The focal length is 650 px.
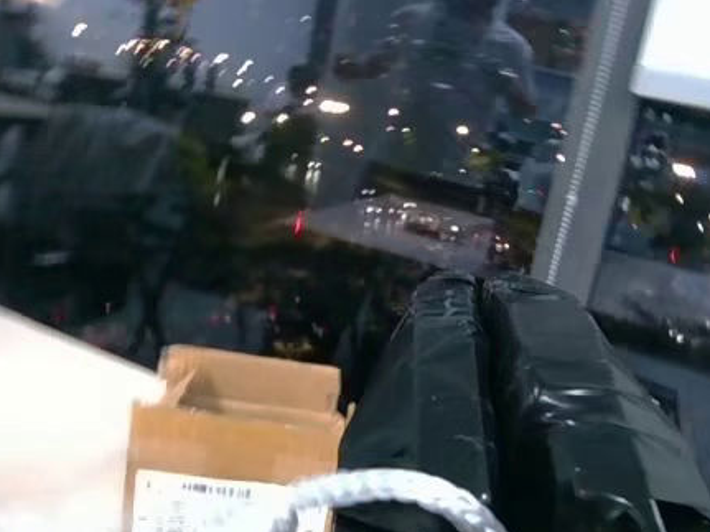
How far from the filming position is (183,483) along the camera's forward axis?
43.6cm

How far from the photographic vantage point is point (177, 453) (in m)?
0.43

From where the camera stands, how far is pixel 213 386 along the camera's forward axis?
0.50 metres

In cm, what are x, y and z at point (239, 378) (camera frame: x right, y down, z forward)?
(-8.6, 8.5, 50.7)

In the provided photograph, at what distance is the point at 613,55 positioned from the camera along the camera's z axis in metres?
0.68

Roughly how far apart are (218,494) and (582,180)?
1.752ft

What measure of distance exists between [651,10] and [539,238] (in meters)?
0.30

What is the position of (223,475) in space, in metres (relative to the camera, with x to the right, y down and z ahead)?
(-0.085, 0.136, 0.436)

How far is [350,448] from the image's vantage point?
0.06 meters

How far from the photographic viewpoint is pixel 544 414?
60mm

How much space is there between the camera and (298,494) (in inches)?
2.47

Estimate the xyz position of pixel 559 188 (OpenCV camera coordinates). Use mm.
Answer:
(250, -95, 773)

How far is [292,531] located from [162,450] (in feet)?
1.28

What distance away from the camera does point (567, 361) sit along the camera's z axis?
0.218 feet

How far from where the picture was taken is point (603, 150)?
2.390ft
